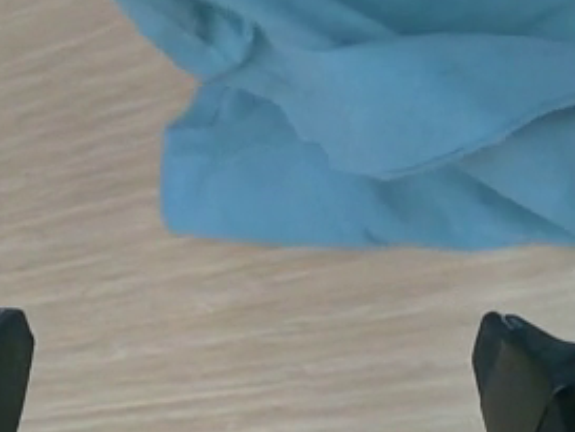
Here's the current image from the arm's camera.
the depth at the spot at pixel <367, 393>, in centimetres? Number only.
50.1
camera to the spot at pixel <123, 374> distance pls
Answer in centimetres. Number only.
57.6
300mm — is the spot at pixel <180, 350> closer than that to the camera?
Nope.
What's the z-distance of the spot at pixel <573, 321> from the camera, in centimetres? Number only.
46.0
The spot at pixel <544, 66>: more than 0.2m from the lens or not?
Yep.
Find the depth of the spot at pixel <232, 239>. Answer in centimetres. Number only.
55.9
